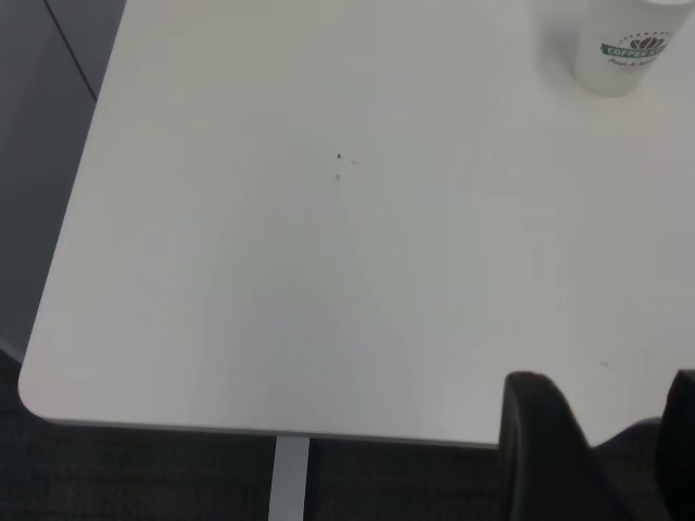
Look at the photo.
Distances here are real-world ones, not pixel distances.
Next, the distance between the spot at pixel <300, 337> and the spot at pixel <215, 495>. I'd say 31.8 in.
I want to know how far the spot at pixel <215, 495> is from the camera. Roughly 46.9 in from the viewpoint.
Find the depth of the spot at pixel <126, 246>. I'd say 20.9 in.
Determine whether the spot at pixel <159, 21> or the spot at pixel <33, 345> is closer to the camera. The spot at pixel <33, 345> is the nearer one.
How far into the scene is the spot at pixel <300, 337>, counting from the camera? That's 19.5 in.
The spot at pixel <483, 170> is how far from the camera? It's 21.9 in away.
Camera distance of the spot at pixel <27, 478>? Roughly 47.7 in.
